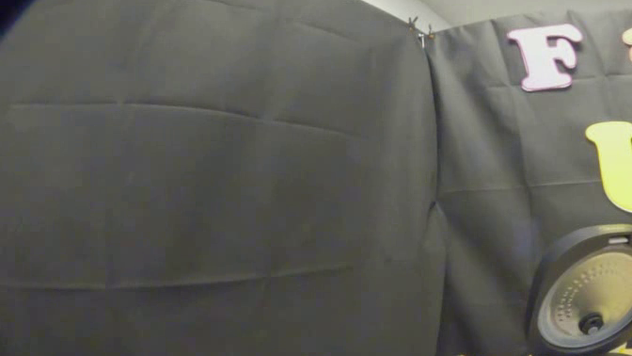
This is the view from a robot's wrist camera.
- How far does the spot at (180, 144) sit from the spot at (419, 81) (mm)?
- Roughly 959 mm.
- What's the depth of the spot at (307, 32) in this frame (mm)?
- Around 868 mm.
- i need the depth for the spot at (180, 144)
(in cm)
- It's about 59.4 cm away.
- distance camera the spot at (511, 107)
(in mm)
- Around 878 mm.
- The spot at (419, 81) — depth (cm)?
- 113.3 cm from the camera.
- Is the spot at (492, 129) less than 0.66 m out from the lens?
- no
